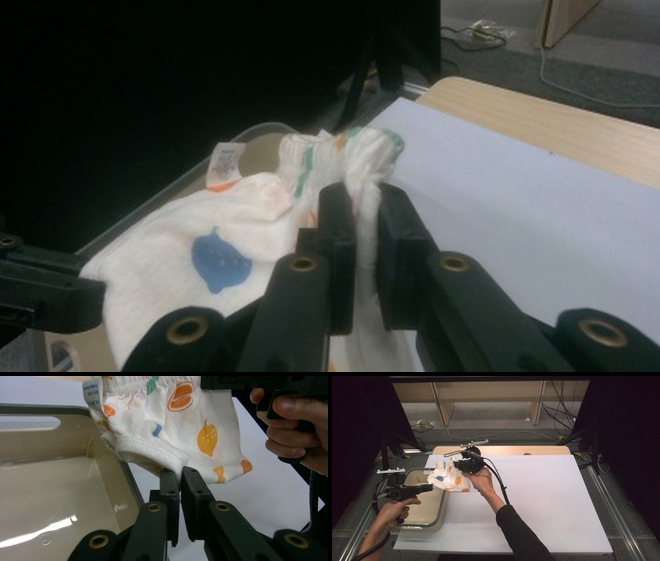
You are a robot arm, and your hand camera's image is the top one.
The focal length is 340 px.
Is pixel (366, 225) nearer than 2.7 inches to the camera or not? No
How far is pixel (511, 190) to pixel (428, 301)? Roughly 11.6 inches.
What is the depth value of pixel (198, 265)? It's about 5.5 inches away.
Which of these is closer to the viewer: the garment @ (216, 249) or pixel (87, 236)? The garment @ (216, 249), it seems.
